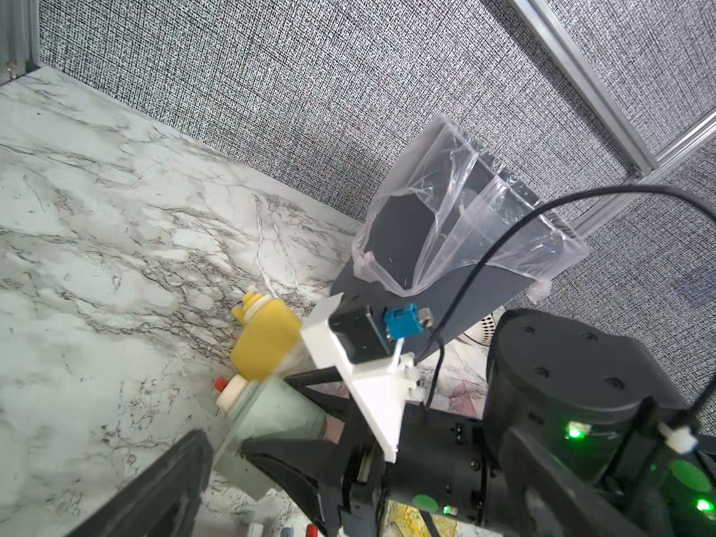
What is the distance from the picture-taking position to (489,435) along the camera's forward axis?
0.156m

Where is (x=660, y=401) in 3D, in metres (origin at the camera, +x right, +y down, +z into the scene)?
(0.119, 0.049, 0.120)

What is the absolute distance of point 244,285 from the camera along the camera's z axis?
1.271 feet

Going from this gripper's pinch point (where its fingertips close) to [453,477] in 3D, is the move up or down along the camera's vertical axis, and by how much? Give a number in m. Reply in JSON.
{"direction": "down", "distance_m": 0.056}

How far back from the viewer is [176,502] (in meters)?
0.075

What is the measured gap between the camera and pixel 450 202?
289 mm

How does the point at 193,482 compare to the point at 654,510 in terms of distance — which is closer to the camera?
the point at 193,482

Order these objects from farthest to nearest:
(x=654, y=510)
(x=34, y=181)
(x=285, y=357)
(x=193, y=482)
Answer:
(x=34, y=181), (x=285, y=357), (x=654, y=510), (x=193, y=482)

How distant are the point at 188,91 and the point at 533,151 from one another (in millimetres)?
715

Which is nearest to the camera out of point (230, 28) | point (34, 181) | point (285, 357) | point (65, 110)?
point (285, 357)

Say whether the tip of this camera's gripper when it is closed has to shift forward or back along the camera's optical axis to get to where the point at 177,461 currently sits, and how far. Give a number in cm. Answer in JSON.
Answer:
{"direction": "back", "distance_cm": 2.1}

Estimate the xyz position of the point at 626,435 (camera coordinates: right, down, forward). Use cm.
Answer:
(11.6, 6.8, 13.1)

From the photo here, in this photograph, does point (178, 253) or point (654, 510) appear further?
point (178, 253)

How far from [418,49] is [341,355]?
0.571 m

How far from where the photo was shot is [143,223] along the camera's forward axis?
0.355 metres

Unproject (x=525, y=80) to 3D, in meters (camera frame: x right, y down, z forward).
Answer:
(0.325, -0.341, 0.598)

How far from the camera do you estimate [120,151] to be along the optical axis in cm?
40.5

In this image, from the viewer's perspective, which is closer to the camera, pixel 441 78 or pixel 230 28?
pixel 230 28

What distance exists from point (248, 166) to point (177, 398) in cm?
46.0

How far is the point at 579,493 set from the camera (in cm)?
6.8

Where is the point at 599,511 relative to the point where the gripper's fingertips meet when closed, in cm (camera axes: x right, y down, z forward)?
(5.4, -0.4, -3.0)

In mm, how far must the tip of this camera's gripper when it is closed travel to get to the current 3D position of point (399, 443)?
94

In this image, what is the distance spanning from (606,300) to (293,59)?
2.827 ft

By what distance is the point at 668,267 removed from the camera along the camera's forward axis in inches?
26.77

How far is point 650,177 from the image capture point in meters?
0.746

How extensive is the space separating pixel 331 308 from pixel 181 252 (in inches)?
11.65

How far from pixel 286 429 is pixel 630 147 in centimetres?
89.0
